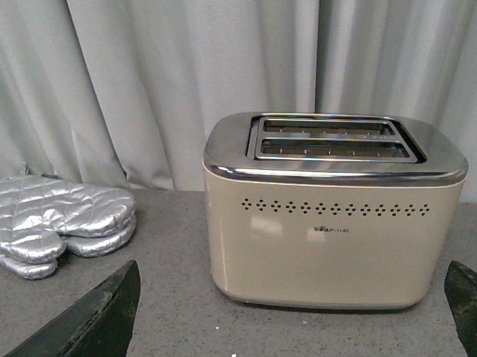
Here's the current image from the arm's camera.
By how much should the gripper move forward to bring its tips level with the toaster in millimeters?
The toaster: 204 millimeters.

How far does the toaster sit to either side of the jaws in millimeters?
63 millimeters to the right to line up with the toaster.

